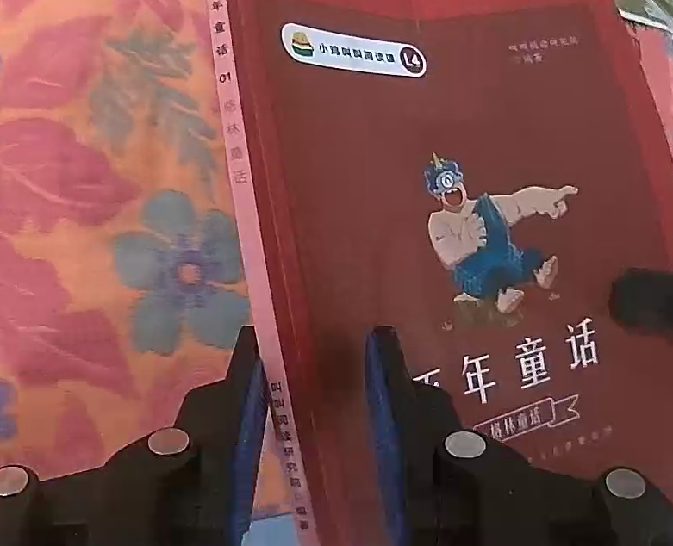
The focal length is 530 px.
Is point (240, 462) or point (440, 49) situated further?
point (440, 49)

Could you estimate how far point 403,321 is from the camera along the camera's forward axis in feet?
0.464

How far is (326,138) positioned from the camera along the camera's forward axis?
0.133m

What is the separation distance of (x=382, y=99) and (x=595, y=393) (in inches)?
4.46

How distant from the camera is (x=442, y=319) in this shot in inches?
5.86

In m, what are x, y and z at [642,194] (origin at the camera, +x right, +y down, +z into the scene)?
(0.108, -0.025, 0.162)

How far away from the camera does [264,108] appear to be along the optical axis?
0.122 metres

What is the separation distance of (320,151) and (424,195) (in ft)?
0.118

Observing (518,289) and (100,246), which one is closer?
(518,289)

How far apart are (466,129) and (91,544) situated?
0.149m

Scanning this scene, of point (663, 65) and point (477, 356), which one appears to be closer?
point (477, 356)

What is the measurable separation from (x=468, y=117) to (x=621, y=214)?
0.064 meters

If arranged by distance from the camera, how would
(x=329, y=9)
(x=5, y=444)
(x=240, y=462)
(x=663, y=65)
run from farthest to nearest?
(x=663, y=65) → (x=5, y=444) → (x=329, y=9) → (x=240, y=462)

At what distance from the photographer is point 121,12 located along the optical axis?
207 millimetres

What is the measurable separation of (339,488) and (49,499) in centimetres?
7.0

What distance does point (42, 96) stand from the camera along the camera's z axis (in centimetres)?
18.9

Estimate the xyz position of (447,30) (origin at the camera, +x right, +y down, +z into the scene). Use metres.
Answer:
(0.039, -0.082, 0.164)

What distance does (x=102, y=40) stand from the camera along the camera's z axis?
20.2 cm

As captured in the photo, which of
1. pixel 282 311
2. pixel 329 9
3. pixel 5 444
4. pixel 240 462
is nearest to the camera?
pixel 240 462

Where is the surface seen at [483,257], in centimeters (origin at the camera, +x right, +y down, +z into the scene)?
(4.5, -0.4, 15.7)

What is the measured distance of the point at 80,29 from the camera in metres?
0.198

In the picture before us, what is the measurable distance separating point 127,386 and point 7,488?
12.9 centimetres

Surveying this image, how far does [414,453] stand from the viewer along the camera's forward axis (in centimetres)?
8.3
